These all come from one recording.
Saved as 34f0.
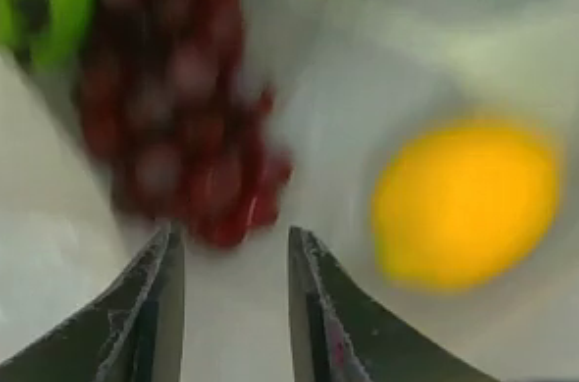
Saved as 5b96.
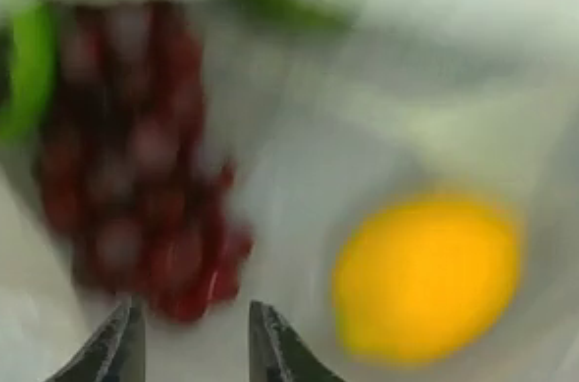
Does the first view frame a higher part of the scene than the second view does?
No
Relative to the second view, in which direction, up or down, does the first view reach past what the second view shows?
Down
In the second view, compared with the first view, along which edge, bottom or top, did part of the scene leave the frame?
Bottom
